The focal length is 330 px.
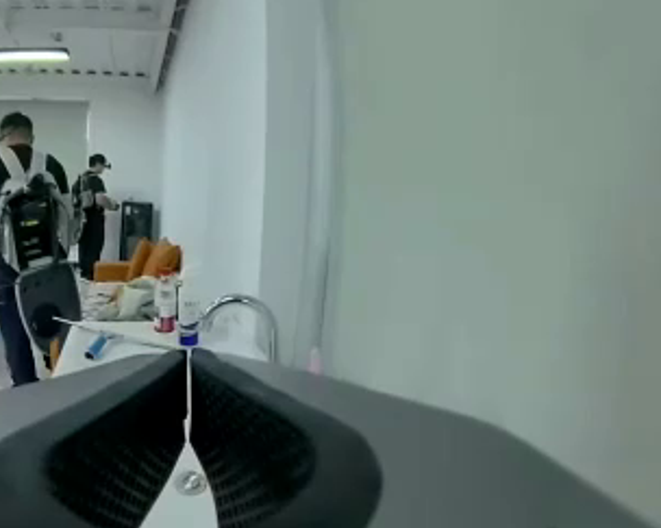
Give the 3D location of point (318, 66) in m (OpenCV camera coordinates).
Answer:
(0.000, -0.529, 0.816)

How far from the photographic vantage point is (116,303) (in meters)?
1.73

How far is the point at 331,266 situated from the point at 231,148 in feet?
1.71

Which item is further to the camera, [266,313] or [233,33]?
[233,33]

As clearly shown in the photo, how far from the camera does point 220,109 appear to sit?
114.3 cm

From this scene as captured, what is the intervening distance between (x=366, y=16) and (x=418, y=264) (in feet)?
1.83

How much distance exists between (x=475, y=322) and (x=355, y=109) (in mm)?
521

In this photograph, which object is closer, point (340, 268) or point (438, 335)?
point (438, 335)

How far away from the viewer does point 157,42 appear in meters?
2.33

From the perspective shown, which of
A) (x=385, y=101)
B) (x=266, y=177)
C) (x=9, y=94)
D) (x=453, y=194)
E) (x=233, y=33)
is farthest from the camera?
(x=9, y=94)

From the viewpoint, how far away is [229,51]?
100.7 centimetres

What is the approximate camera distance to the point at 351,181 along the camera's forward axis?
809 mm

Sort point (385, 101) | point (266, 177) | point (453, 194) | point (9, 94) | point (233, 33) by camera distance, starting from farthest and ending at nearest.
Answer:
point (9, 94)
point (233, 33)
point (266, 177)
point (385, 101)
point (453, 194)

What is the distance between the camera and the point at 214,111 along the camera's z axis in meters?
1.22

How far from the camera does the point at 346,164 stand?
0.82 m

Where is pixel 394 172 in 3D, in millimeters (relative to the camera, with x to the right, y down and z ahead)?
(135, -178, 683)

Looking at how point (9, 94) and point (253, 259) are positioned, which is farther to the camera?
point (9, 94)

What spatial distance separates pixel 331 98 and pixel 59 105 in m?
3.61

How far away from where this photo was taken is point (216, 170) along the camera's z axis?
1.22 metres

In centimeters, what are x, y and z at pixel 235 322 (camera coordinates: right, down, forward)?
(-28.2, 19.0, 101.6)

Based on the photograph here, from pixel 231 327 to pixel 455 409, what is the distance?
2.191 ft

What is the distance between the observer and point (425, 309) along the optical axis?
649mm

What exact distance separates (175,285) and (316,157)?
529 mm
